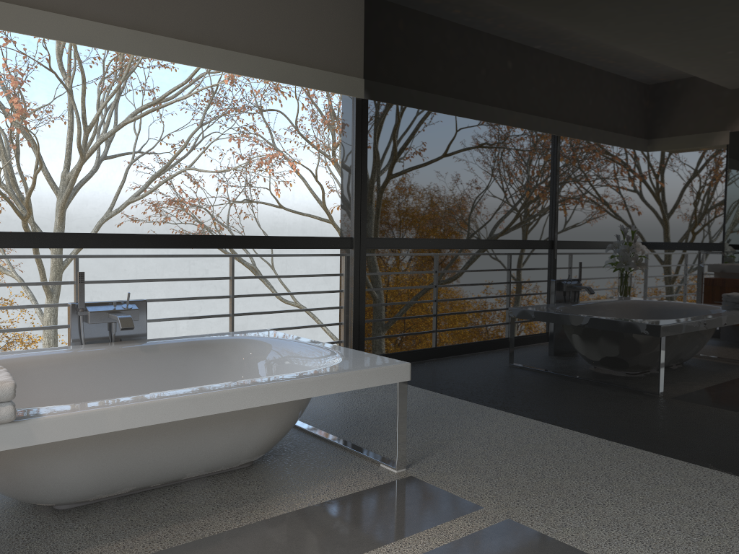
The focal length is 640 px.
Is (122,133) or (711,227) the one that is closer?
(711,227)

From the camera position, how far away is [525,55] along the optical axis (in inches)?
152

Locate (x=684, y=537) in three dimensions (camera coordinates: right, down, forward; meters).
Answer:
(1.15, 0.98, 2.34)

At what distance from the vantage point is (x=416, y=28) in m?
4.59

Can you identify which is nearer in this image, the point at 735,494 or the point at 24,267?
the point at 735,494

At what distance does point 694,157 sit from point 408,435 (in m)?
2.03

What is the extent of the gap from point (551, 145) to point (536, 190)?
272 millimetres

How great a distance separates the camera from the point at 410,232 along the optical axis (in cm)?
467

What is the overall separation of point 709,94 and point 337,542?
2.60 m

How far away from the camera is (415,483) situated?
2.82 meters

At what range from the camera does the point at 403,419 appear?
116 inches

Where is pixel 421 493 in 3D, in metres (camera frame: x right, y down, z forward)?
(0.22, 0.94, 2.71)

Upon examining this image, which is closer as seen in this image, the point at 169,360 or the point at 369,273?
the point at 169,360

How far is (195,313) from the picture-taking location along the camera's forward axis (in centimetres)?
581

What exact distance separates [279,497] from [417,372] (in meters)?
2.13

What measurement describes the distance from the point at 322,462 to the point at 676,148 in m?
2.31

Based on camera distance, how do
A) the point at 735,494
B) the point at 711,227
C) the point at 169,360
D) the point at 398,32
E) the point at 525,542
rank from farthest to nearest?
the point at 398,32
the point at 169,360
the point at 711,227
the point at 735,494
the point at 525,542

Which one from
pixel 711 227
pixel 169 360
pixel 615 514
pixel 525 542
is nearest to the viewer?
pixel 525 542

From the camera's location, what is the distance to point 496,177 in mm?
4040

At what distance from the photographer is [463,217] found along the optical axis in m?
4.26

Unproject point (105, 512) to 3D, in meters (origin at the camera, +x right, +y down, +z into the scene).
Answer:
(-1.02, 0.94, 2.48)

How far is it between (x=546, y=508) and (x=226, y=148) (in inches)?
189

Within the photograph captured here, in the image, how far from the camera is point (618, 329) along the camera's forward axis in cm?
341
